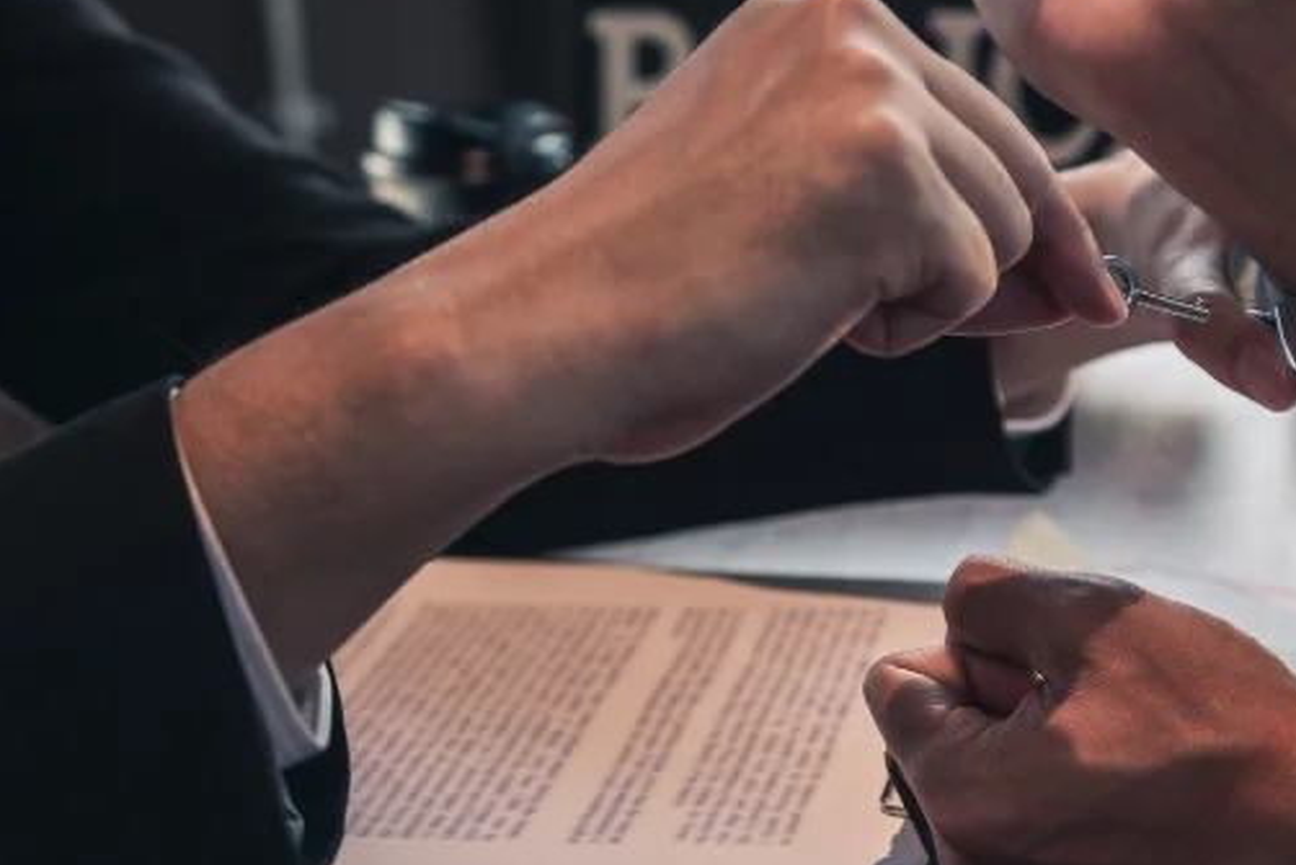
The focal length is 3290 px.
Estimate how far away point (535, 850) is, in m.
0.811
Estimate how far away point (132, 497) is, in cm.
68.6
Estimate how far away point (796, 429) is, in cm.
108.7
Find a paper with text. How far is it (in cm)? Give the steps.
Pixel: (620, 737)
Endpoints: (347, 726), (879, 747)
Apparent span = √((879 - 347)² + (747 - 726)²) = 532 px
Actual span ≈ 14.2 cm
Distance = focal length · actual span / apparent span = 3290 · 14.2 / 532 = 87.8 cm
